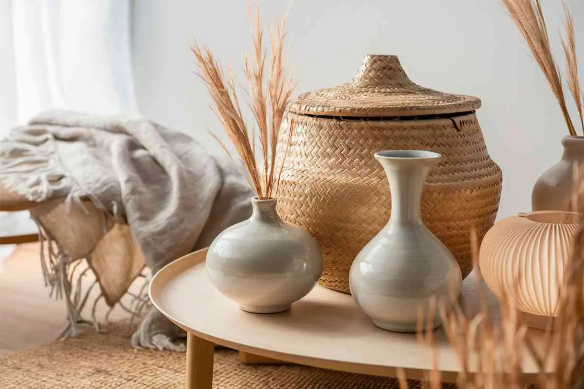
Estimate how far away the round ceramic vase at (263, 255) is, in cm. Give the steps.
Edges: (229, 226), (300, 298)
Actual span ≈ 14.6 cm
Span in the image = √((300 - 229)² + (298 - 226)²) = 101 px
Focal length ≈ 760 px
Depth = focal length × actual span / span in the image = 760 × 14.6 / 101 = 109.9 cm
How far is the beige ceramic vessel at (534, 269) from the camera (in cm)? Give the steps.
Edges: (537, 210), (537, 328)
Actual span ≈ 15.5 cm
Span in the image = 328 - 210 = 118 px
Depth = focal length × actual span / span in the image = 760 × 15.5 / 118 = 99.8 cm
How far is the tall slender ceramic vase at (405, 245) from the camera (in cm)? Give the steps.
Edges: (405, 150), (405, 332)
Actual span ≈ 24.5 cm
Span in the image = 332 - 150 = 182 px
Depth = focal length × actual span / span in the image = 760 × 24.5 / 182 = 102.3 cm
